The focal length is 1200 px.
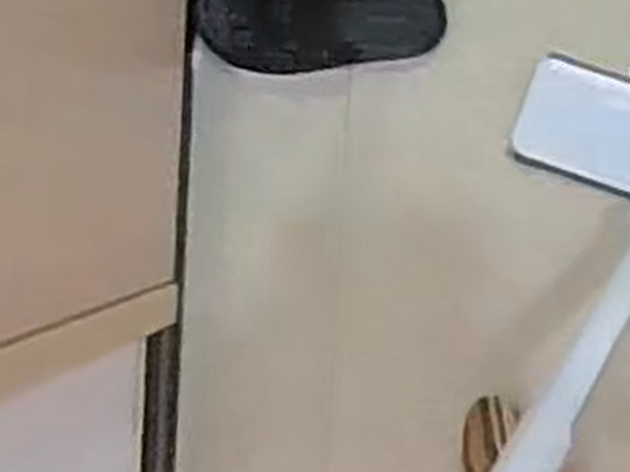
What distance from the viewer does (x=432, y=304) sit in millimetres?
1203

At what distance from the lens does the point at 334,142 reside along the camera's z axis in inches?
47.60

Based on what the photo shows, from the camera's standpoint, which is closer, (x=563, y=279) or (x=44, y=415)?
(x=44, y=415)

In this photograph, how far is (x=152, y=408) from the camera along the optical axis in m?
1.21

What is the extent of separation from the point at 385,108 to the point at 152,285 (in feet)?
0.96

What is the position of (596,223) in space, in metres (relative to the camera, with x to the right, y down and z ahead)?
(0.277, -0.012, 1.173)

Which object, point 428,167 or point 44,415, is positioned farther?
point 428,167

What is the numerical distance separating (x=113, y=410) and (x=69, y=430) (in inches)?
4.62

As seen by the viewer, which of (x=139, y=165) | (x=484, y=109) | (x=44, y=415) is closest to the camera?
(x=44, y=415)

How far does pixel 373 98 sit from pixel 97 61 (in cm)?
33.9

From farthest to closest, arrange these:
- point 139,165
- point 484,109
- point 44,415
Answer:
point 484,109 → point 139,165 → point 44,415

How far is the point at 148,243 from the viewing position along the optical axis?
3.583 ft

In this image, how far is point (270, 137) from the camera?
1.22m

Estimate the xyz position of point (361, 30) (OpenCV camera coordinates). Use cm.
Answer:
(4.5, -20.0, 115.7)

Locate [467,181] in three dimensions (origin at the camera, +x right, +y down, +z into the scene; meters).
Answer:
(0.151, -0.055, 1.190)

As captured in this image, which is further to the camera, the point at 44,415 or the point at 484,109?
the point at 484,109

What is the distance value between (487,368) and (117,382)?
1.183 ft

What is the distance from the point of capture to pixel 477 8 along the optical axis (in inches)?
45.92

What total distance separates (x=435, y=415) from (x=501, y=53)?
36.7 centimetres

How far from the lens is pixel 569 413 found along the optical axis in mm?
650

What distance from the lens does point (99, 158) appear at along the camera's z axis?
0.98 meters

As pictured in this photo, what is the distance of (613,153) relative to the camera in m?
1.16

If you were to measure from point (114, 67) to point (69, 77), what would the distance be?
6.4 centimetres
